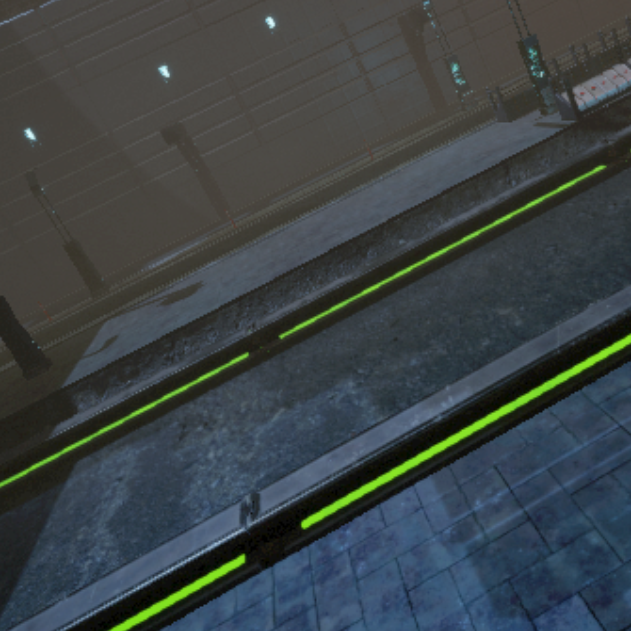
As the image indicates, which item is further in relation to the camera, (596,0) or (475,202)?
(596,0)

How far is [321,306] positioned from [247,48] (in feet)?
59.6

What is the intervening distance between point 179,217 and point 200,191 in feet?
5.39

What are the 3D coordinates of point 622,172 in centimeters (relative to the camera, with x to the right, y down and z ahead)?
(764, -355, 1387)

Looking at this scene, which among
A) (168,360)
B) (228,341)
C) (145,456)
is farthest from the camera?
(168,360)

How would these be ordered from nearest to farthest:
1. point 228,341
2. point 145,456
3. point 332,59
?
point 145,456, point 228,341, point 332,59

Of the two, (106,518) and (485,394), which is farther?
(106,518)

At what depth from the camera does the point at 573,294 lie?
10.4m

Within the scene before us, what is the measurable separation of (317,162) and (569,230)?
1890 centimetres

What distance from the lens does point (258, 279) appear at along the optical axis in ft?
55.2

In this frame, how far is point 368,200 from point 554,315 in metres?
9.85

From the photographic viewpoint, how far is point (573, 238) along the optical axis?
12.2 metres

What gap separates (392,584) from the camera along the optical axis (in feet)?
19.1

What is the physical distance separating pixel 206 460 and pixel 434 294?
564cm

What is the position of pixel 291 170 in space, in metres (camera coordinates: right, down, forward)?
(-1.16, -7.38, 29.70)

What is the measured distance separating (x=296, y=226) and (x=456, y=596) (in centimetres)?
1605

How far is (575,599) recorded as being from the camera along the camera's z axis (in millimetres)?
4770

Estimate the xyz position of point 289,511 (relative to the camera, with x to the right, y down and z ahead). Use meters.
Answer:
(-0.28, 2.40, 8.29)

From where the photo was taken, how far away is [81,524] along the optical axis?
1228 centimetres

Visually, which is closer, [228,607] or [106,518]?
[228,607]

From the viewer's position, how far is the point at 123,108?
1102 inches

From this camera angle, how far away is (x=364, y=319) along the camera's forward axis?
13.9 metres

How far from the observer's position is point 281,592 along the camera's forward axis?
6494 millimetres
